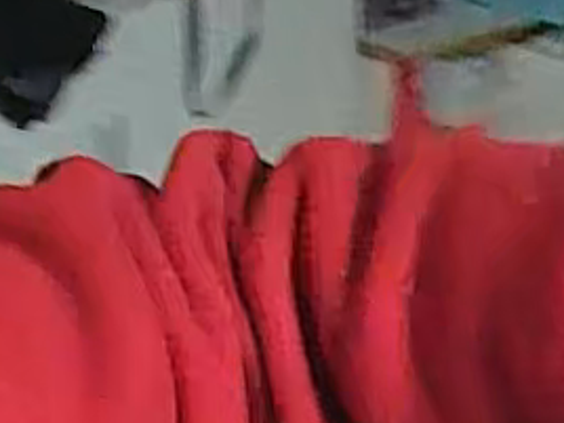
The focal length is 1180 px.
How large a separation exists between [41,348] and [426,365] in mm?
92

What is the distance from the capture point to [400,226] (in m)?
0.27

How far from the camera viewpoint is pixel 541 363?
10.29 inches

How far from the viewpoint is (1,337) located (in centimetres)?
25.8

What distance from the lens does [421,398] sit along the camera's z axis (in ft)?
0.96

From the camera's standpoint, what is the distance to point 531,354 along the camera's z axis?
26.1cm

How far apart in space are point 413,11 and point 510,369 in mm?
1645

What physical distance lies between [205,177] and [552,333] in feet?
0.36

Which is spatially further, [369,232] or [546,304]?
[369,232]

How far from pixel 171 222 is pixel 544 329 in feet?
0.34

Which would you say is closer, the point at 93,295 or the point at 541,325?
the point at 541,325

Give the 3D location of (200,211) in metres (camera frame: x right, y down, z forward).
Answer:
(-0.022, 0.000, 0.313)

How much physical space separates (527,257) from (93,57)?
1.32m

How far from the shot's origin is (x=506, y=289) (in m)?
0.26

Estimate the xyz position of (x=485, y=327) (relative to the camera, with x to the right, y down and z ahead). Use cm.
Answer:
(4.5, 2.6, 26.5)

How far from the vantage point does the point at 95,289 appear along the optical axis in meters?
0.29

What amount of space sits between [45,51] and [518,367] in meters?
1.39

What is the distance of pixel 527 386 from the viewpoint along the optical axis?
10.55 inches

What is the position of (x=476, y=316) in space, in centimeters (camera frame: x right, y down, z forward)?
(4.4, 2.4, 26.5)

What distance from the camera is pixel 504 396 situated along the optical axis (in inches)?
10.81
